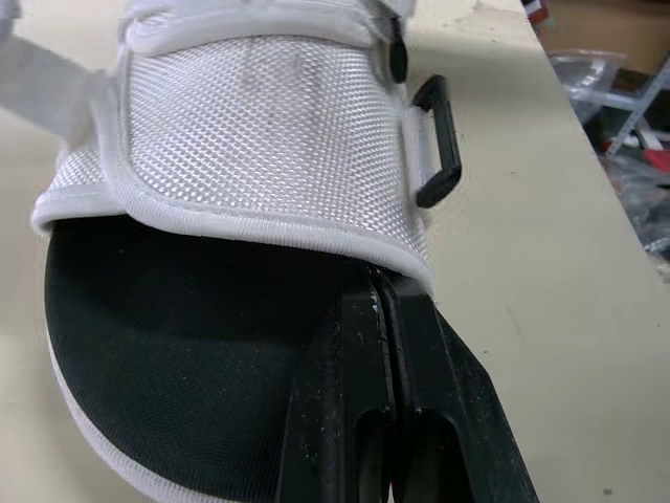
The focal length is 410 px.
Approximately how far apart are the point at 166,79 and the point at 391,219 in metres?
0.06

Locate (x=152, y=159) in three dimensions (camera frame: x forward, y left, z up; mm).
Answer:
(86, 39, 20)

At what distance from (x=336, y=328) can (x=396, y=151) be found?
0.176 ft

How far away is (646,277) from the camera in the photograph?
0.14m

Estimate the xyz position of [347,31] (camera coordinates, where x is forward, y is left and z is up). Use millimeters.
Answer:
(101, -2, 55)

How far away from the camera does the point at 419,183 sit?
10.3 centimetres

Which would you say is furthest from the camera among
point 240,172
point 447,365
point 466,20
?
point 466,20

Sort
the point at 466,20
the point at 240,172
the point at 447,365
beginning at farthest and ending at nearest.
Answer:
1. the point at 466,20
2. the point at 240,172
3. the point at 447,365

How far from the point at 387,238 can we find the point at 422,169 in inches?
1.17

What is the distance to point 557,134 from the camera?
0.20 m

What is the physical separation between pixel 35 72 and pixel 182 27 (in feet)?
0.12

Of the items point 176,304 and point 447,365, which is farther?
point 176,304

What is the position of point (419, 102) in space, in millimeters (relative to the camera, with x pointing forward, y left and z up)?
(116, -23, 43)

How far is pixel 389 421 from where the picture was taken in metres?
0.06

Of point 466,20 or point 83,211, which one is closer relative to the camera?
point 83,211

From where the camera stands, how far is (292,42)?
97 mm

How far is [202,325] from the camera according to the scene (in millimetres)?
91

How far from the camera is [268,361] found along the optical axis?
0.09 metres

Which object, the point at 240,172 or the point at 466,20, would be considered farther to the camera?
the point at 466,20

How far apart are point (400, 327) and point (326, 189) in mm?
33

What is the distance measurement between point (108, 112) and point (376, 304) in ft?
0.25

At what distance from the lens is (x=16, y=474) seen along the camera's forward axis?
0.08 meters

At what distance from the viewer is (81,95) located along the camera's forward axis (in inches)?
3.89
